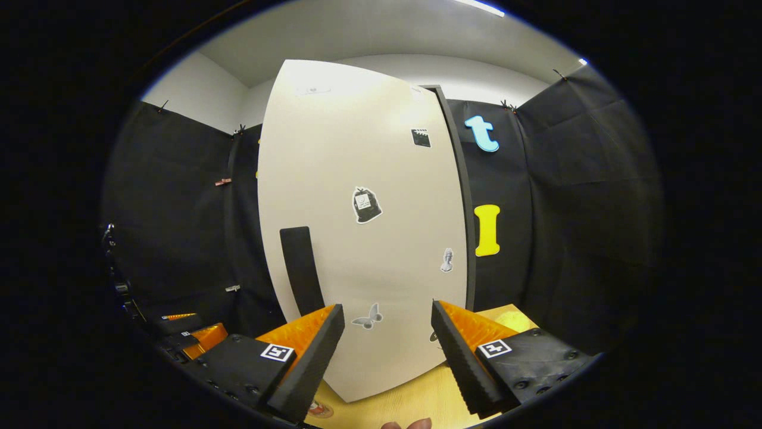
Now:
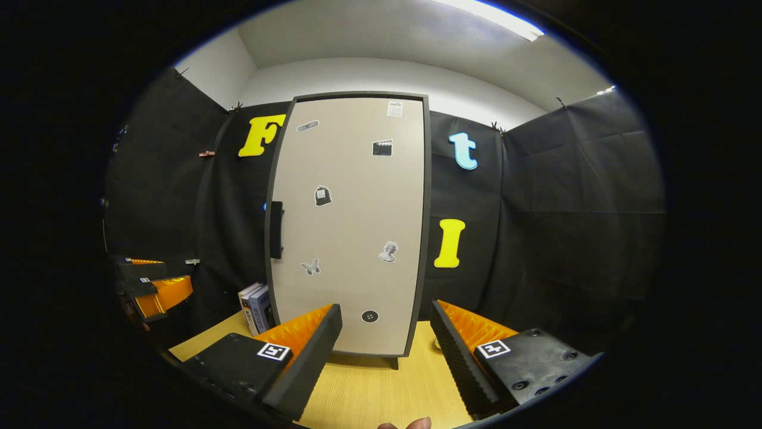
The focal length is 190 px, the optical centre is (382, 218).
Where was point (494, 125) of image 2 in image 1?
[504, 103]
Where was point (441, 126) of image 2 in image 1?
[453, 111]
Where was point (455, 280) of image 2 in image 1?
[497, 268]
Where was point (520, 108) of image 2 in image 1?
[523, 84]
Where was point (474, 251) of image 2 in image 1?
[513, 235]
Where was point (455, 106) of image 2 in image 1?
[462, 91]
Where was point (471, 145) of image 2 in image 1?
[488, 127]
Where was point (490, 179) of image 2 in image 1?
[514, 158]
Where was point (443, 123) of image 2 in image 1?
[455, 109]
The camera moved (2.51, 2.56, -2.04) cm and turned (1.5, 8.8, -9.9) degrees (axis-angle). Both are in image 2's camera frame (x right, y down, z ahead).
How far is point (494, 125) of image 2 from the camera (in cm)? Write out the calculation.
In image 1: (504, 103)
Lens distortion: too large to triangulate
Depth: about 100.1 cm
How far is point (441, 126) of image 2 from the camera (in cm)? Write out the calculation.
In image 1: (453, 111)
Lens distortion: too large to triangulate
Depth: about 94.4 cm
